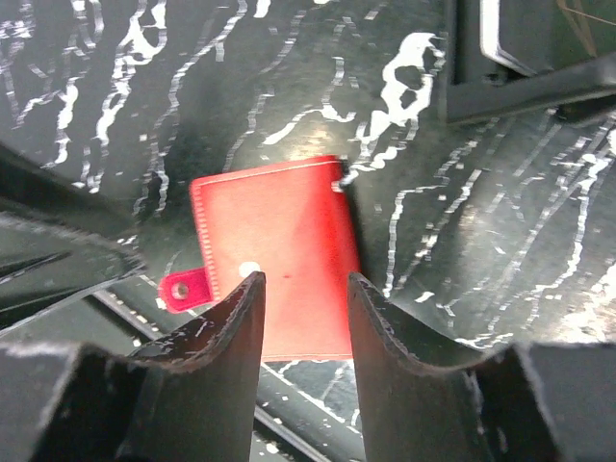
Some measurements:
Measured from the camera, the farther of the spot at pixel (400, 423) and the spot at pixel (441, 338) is the spot at pixel (441, 338).
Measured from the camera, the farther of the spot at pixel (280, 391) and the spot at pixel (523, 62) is the spot at pixel (280, 391).
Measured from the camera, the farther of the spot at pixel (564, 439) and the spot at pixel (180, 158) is the spot at pixel (180, 158).
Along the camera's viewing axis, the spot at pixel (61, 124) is 25.3 centimetres out.
